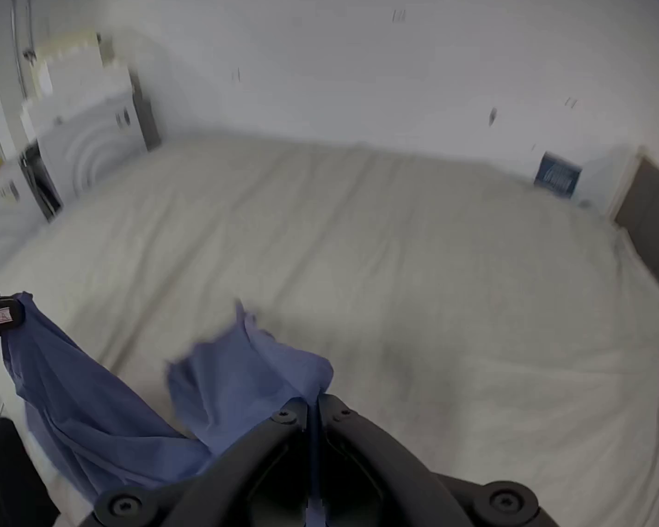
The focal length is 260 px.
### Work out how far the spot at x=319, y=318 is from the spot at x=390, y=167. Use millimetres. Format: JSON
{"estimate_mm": 532}

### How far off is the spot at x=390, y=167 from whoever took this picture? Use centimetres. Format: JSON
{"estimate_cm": 70.5}

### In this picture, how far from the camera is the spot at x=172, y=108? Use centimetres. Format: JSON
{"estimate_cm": 105.8}

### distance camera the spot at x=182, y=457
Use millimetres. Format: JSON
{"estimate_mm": 197}

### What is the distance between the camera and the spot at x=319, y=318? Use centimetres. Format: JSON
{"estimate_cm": 34.6}

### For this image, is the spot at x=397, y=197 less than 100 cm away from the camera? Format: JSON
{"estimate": true}

